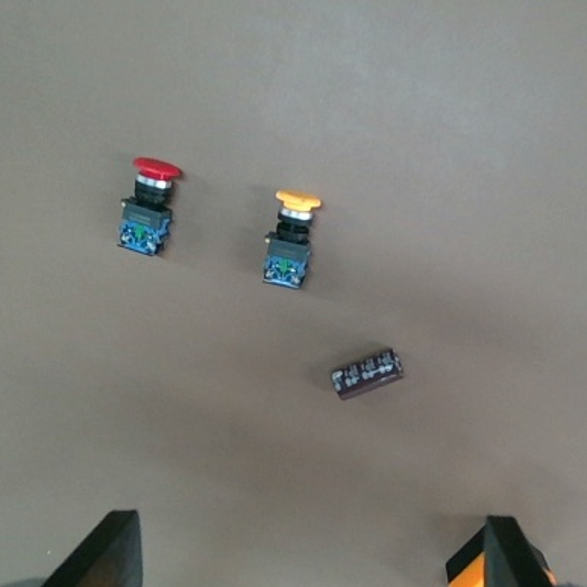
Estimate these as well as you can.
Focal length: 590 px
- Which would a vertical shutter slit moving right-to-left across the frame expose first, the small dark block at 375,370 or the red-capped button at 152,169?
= the small dark block
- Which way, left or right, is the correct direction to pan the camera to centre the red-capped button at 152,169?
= left
